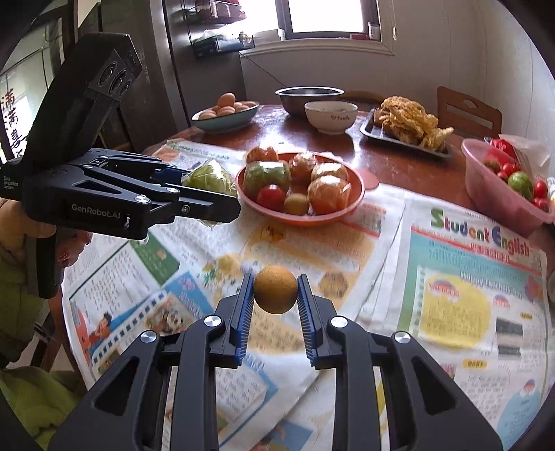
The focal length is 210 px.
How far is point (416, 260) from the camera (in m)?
0.17
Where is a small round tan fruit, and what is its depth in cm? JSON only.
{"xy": [276, 293], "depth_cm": 10.7}
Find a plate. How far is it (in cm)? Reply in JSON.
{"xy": [357, 198], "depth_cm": 20.6}
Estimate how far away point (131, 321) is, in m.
0.15
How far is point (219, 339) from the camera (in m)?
0.07
